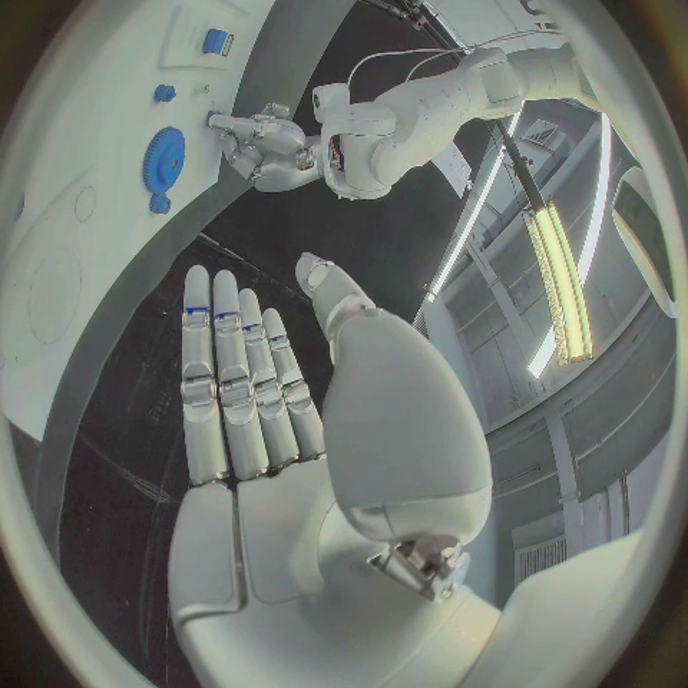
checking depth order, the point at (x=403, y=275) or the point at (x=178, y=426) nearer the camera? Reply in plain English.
That's the point at (x=178, y=426).
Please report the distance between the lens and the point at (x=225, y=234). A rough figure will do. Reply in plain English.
Roughly 791 millimeters from the viewpoint.
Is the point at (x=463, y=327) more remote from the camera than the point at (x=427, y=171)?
yes
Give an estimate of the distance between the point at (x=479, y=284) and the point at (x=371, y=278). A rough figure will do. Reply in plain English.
They're about 2347 millimeters apart.
